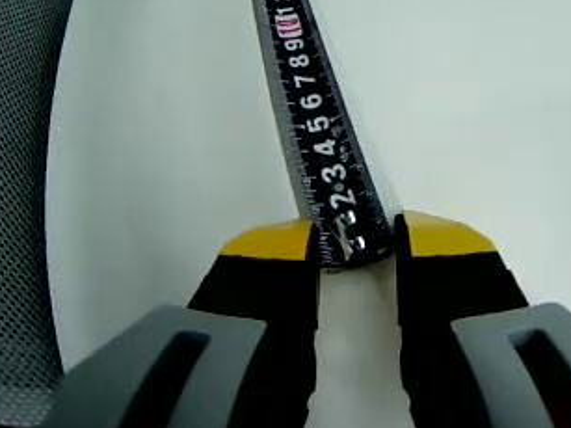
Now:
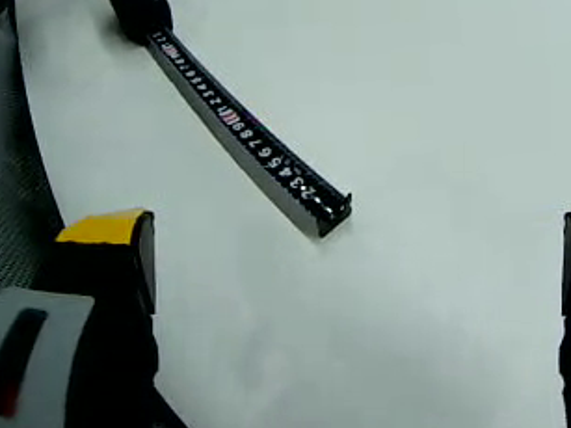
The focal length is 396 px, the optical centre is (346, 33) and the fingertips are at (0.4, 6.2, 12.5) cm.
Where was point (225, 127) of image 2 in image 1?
[274, 40]
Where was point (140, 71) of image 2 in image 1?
out of view
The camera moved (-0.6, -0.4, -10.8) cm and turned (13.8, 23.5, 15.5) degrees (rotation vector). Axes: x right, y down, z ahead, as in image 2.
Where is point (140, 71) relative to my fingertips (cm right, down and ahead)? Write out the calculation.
In image 1: out of view, so can't triangulate
Depth by eye ≈ 30.2 cm
Right of the camera ≈ -17.4 cm
Down from the camera ≈ 3.2 cm
From the fingertips = (right, down, depth) - fingertips = (-17.4, 3.2, 30.2) - (0.4, 6.2, 12.5) = (-17.8, -3.0, 17.7) cm
Is that point where the fingertips would close? no
